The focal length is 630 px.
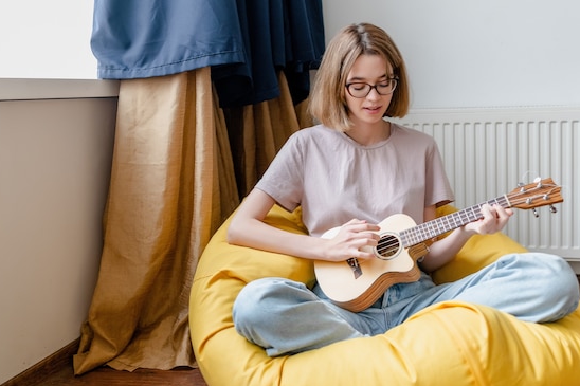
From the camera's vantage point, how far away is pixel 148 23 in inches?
65.2

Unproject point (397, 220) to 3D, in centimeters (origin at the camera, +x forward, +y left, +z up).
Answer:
(148, -25, -6)

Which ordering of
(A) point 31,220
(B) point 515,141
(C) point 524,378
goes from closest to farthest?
(C) point 524,378 → (A) point 31,220 → (B) point 515,141

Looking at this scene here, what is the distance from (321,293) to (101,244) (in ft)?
2.30

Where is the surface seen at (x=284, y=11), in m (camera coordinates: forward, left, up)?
(2.07, 0.02, 0.60)

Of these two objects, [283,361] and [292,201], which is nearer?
[283,361]

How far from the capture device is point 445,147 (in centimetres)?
214

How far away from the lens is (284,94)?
83.7 inches

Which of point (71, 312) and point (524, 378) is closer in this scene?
point (524, 378)

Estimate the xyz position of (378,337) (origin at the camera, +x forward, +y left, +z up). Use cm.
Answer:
(124, -17, -28)

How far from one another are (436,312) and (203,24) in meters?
0.92

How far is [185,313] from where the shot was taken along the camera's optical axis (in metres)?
1.77

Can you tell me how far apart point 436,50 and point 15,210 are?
1.46 meters

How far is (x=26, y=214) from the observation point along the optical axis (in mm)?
1528

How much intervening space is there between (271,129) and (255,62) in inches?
10.9

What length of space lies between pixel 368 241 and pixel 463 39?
1079mm

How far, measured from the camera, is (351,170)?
1602mm

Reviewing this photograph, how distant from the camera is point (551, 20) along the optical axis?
2.09 metres

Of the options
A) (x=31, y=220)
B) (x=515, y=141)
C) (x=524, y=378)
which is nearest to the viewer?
(x=524, y=378)

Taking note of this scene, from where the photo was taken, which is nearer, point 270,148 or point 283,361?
point 283,361

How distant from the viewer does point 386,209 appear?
156 cm

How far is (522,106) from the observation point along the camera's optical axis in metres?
2.12

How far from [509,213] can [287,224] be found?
0.61m
